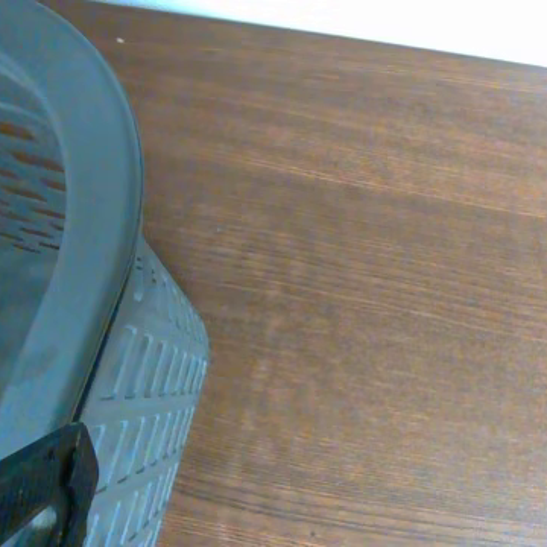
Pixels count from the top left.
[INFO] gap fingertips the grey perforated plastic basket near 15,289: 385 mm
